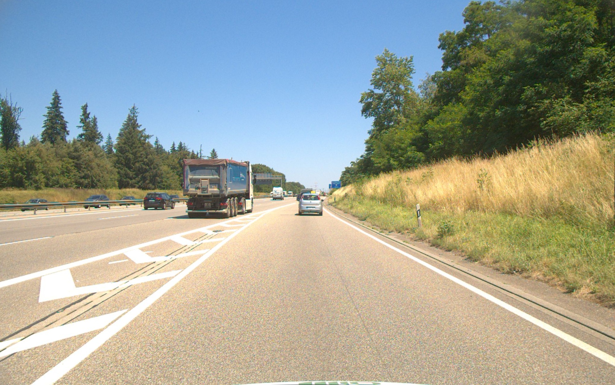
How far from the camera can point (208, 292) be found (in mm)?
7688

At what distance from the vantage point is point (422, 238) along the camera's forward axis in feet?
54.0

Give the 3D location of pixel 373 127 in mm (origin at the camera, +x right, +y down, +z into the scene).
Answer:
(7391, -7200, 63281)

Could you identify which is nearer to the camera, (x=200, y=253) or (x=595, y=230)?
(x=595, y=230)

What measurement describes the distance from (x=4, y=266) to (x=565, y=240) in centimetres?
1109

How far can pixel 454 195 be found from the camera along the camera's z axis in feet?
64.8

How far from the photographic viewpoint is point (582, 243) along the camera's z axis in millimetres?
9817

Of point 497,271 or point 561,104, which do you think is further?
point 561,104

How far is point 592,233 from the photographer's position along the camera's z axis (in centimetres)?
1021

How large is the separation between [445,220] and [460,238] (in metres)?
1.59

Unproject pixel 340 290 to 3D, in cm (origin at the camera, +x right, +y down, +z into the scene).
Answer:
(43, 148, 794)

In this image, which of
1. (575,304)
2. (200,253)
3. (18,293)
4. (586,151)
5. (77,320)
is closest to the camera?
(77,320)

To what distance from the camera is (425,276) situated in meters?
9.24

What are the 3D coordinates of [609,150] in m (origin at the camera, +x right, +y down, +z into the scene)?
(7.60, -0.95, 13.23)

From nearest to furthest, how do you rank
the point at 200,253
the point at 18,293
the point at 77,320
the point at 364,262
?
the point at 77,320 < the point at 18,293 < the point at 364,262 < the point at 200,253

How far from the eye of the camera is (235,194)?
1372 inches

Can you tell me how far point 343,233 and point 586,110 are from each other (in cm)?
1390

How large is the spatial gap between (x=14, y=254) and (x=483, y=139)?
2818 cm

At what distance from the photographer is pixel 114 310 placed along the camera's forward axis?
21.3 ft

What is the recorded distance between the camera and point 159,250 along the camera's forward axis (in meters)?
12.8

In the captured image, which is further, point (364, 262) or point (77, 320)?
point (364, 262)

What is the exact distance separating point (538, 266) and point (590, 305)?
251cm

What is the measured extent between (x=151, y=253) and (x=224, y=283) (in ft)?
14.9
